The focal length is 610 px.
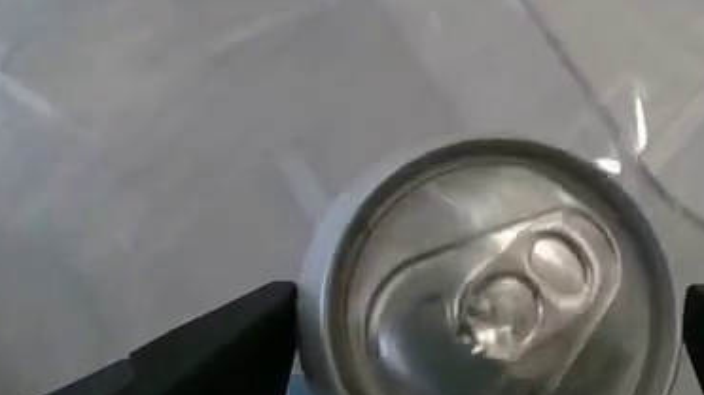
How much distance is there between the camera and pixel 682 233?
0.209 meters

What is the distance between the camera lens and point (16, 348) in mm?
231

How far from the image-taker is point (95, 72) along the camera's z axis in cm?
24.8

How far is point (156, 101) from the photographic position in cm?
24.3

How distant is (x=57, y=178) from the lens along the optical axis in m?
0.242

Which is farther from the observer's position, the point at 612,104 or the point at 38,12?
the point at 38,12

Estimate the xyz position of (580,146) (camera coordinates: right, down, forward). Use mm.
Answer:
(85, -19, 220)

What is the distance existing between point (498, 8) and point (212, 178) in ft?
0.414

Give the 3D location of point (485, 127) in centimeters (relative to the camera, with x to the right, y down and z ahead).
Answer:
(5.0, -2.6, 22.6)

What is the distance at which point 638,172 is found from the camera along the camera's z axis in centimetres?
21.5

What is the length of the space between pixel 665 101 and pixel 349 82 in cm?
12.1

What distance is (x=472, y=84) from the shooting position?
0.754 ft

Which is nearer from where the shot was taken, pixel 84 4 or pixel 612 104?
pixel 612 104

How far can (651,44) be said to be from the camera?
0.734 feet

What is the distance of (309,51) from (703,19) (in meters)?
0.154

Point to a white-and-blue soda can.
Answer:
(489, 314)
